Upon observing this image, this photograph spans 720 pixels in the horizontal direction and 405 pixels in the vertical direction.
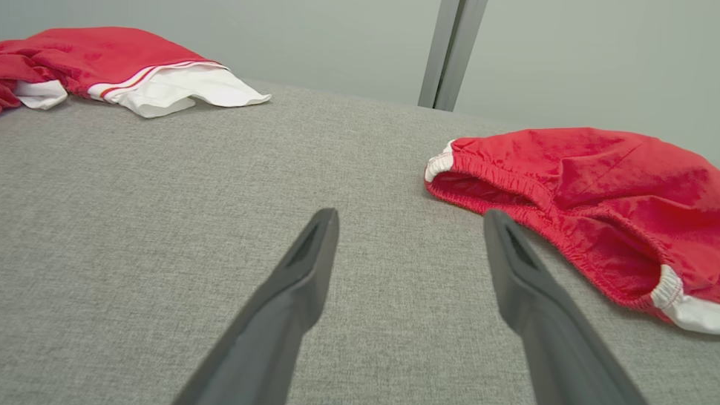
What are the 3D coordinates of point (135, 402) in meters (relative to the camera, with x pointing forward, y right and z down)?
(0.153, -0.091, 0.081)

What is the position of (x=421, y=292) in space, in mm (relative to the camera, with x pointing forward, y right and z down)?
(204, 35, 51)

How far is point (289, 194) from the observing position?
0.25 meters

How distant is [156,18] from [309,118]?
474 mm

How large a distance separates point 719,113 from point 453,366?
0.99 metres

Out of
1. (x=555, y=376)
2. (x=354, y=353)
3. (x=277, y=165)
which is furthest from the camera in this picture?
(x=277, y=165)

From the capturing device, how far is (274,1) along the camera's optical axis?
62.1cm

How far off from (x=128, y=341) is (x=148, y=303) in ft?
0.07

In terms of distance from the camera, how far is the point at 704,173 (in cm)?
22.2

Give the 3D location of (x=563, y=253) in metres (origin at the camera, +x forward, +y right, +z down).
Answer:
(0.228, 0.135, 0.034)

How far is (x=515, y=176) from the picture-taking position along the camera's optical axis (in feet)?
0.83

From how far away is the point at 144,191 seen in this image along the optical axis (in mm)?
243

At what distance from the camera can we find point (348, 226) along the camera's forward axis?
0.24 m

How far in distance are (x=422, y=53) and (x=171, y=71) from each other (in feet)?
1.45

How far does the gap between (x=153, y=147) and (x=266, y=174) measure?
0.285 ft

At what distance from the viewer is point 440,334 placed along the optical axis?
0.610 feet

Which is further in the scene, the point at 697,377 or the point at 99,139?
the point at 99,139

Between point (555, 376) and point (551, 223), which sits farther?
point (551, 223)

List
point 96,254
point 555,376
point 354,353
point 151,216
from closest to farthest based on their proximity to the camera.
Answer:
1. point 555,376
2. point 354,353
3. point 96,254
4. point 151,216

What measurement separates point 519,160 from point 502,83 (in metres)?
0.50

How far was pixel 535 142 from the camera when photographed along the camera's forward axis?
280mm

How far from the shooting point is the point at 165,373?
0.16 meters

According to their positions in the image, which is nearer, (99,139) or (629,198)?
(629,198)
